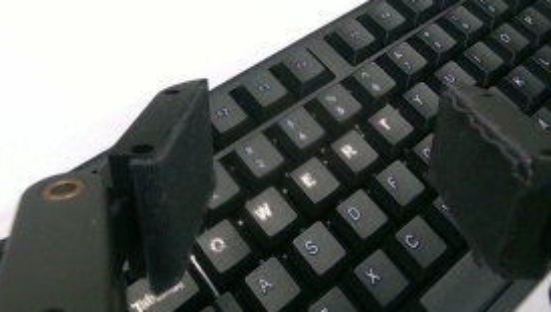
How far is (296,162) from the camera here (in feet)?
0.51

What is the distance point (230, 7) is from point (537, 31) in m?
0.14

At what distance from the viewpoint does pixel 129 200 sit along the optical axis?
82 millimetres

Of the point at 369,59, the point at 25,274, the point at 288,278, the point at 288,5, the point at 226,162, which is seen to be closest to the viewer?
the point at 25,274

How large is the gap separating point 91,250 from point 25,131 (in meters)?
0.14

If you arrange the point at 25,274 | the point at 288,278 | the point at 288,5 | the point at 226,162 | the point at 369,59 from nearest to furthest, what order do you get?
the point at 25,274
the point at 288,278
the point at 226,162
the point at 369,59
the point at 288,5

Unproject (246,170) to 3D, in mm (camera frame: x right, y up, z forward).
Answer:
(-10, -5, 151)

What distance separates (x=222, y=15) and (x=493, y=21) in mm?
127

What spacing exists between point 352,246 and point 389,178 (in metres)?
0.03

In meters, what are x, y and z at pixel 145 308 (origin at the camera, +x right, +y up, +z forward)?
(-0.037, -0.044, 0.128)

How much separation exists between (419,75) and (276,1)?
8.7 centimetres

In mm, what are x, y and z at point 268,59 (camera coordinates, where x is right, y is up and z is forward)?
(-3, 39, 178)

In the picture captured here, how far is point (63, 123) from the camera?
0.18m

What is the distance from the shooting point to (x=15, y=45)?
0.657 ft

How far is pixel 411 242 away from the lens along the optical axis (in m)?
0.14

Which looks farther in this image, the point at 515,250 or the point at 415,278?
the point at 415,278

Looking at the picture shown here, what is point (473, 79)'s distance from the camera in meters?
0.17

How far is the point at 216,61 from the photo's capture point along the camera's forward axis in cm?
20.0

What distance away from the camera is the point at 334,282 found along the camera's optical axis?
0.14 metres

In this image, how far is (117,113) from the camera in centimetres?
18.4

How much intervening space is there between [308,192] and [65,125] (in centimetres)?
10.5

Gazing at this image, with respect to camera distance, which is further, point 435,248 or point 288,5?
point 288,5

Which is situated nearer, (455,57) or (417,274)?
(417,274)
